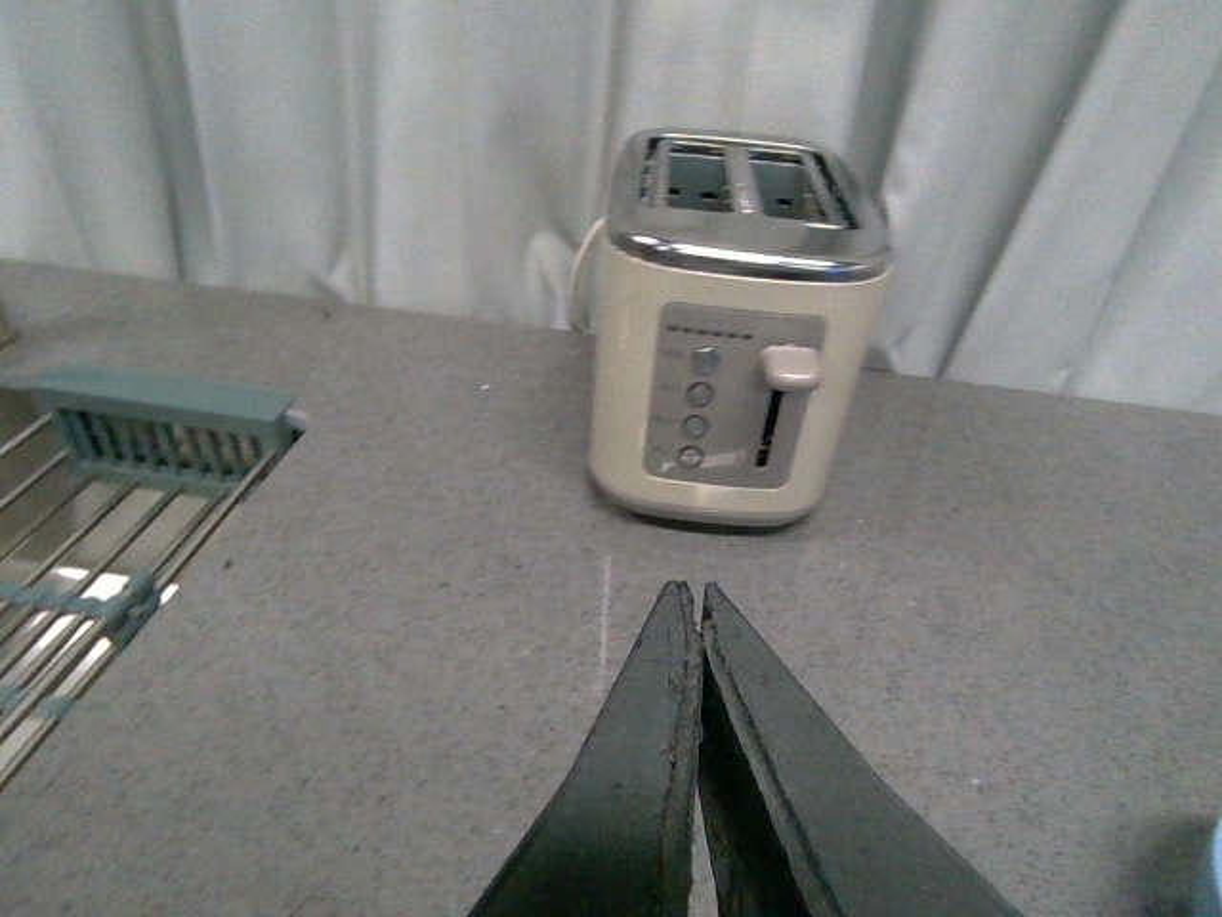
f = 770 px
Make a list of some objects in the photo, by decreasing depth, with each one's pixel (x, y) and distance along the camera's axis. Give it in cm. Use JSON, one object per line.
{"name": "metal dish rack", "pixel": [115, 480], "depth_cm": 58.1}
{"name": "light blue object", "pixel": [197, 434], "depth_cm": 56.6}
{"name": "white curtain", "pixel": [1047, 174], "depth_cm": 53.0}
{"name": "cream toaster", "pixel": [732, 285], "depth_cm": 36.9}

